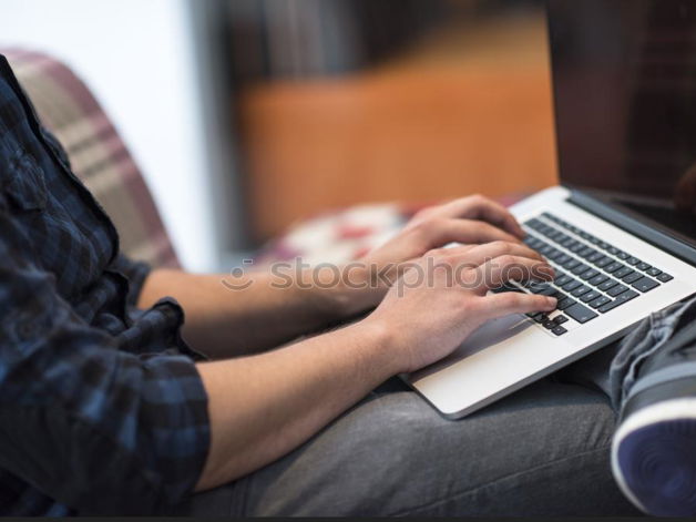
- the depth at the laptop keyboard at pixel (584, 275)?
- Approximately 58.2 in.
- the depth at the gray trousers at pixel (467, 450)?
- Approximately 52.7 in.
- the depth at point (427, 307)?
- Approximately 55.3 in.
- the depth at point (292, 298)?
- Approximately 64.4 in.
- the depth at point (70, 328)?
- Approximately 49.1 in.
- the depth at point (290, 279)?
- Approximately 64.9 in.
